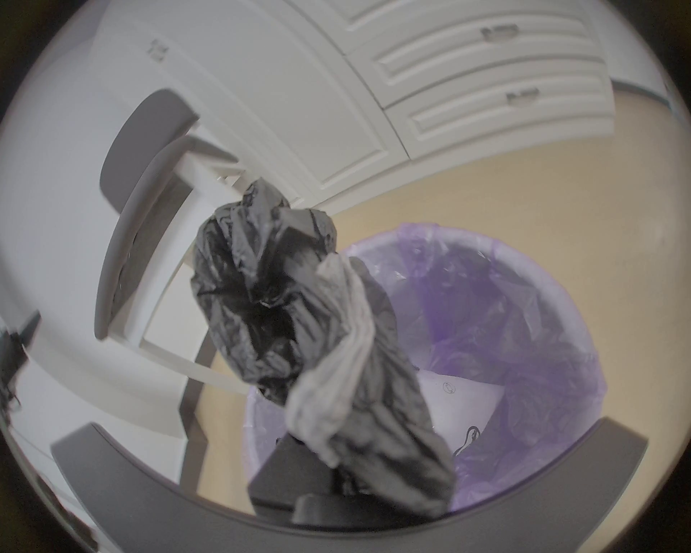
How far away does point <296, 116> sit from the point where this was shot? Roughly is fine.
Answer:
Approximately 19 in.
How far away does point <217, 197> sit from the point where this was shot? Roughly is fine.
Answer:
Approximately 7 in.
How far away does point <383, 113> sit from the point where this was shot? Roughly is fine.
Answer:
Approximately 17 in.
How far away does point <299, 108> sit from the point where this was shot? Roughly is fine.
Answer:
Approximately 18 in.
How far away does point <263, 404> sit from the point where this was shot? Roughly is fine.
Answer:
Approximately 5 in.
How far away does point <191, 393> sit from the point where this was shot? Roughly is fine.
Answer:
Approximately 26 in.
